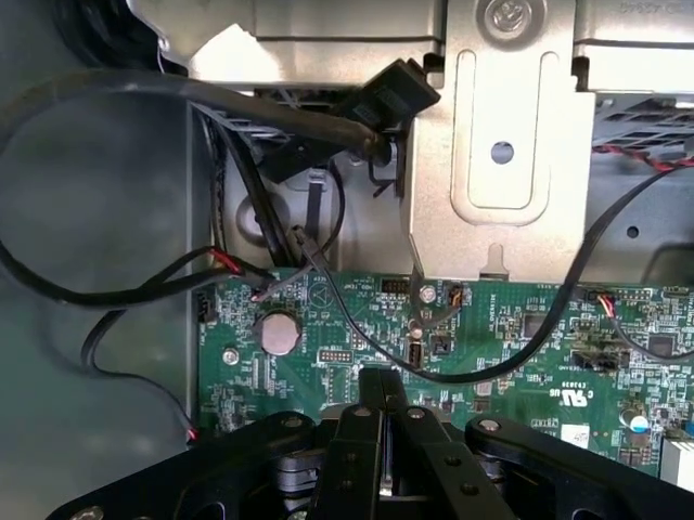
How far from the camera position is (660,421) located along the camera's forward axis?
20.3 centimetres

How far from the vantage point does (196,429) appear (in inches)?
8.11

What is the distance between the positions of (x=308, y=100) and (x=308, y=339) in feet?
0.386

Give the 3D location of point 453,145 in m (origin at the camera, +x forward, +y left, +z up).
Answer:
(0.118, -0.030, 0.033)

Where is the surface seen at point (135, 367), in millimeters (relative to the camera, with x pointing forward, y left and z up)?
(159, 79, -39)

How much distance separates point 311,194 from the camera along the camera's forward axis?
220 millimetres

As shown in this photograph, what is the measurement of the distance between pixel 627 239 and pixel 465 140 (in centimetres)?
14.3

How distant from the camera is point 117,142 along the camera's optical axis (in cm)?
14.6

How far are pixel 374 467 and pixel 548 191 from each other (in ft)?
0.281

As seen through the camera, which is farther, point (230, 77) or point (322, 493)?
point (230, 77)

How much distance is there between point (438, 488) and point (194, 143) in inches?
7.18

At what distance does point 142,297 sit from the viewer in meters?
0.125

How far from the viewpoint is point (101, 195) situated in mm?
139

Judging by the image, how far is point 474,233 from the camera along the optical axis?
0.119 meters

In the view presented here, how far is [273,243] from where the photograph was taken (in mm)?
212

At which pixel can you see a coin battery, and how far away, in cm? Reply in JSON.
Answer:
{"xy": [281, 332], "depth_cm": 20.5}

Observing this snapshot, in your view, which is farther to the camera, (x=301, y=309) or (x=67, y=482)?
(x=301, y=309)

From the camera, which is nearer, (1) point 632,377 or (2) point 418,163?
(2) point 418,163
